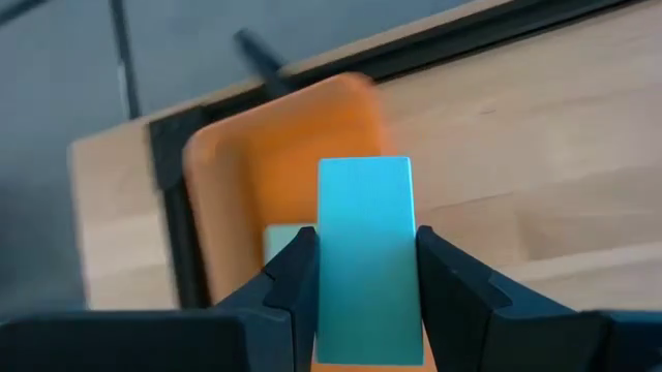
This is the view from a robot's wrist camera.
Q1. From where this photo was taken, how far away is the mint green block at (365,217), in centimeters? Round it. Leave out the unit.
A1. 10

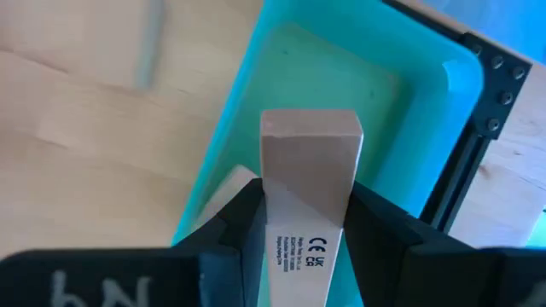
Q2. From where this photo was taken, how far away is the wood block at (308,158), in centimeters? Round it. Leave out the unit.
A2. 9

